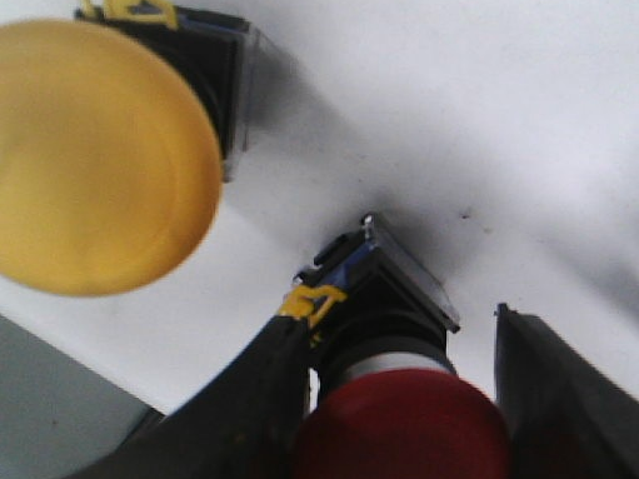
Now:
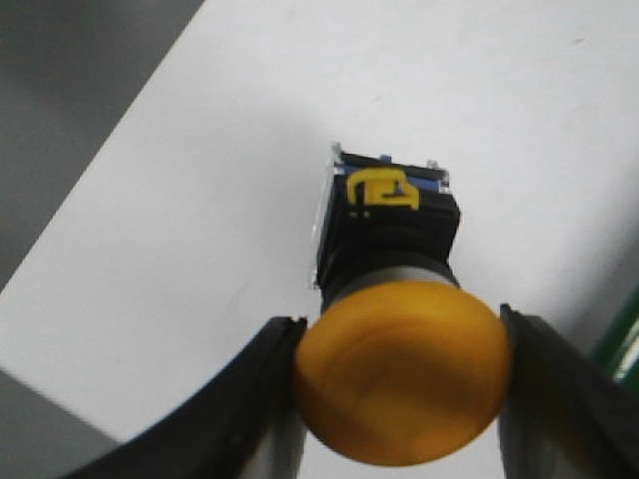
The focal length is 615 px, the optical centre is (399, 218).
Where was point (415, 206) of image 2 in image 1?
moved
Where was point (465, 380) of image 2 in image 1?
moved
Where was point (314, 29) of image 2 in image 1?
out of view
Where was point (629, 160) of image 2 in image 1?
out of view
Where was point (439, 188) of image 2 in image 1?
moved
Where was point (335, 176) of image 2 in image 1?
moved
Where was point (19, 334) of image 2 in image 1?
out of view
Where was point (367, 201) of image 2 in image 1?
moved
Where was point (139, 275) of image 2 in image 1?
out of view
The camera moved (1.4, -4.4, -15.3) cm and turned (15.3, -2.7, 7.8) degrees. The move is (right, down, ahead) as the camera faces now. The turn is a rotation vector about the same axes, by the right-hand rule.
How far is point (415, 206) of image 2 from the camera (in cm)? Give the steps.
Same point in image 1: it moved, so can't triangulate
Depth by eye ~ 13.5 cm
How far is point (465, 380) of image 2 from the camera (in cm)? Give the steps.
Same point in image 1: it moved, so can't triangulate
Depth by eye ~ 10.4 cm
